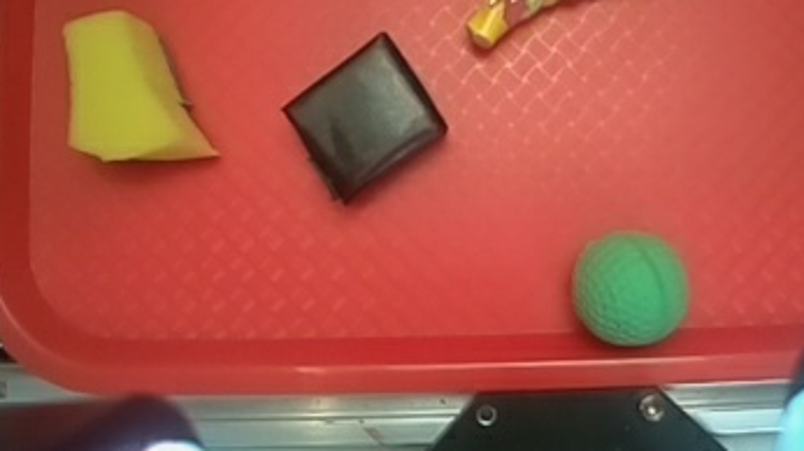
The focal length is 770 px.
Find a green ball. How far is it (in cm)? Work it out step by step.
Position in the image: (633, 287)
Opposite edges: (572, 290), (688, 290)
Apparent size = 688 - 572 = 116 px
Physical size ~ 3.9 cm
Distance from the camera = focal length * physical size / apparent size = 770 * 3.9 / 116 = 25.9 cm
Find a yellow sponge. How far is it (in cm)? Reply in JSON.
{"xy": [128, 89], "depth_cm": 27.2}
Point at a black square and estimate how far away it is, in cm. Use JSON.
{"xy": [365, 112], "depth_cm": 28.1}
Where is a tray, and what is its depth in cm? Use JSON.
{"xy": [503, 349], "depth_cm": 28.0}
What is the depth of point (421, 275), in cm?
28.9
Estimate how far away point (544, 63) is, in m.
0.298
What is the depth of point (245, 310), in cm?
28.7
